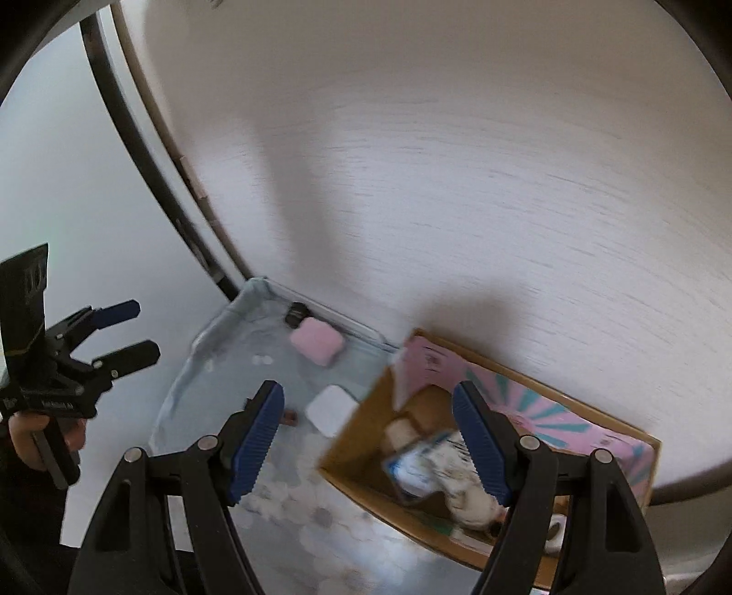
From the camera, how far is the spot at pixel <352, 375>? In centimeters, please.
38.2 cm
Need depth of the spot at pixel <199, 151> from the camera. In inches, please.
11.2 in
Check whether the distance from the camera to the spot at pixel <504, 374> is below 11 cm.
no
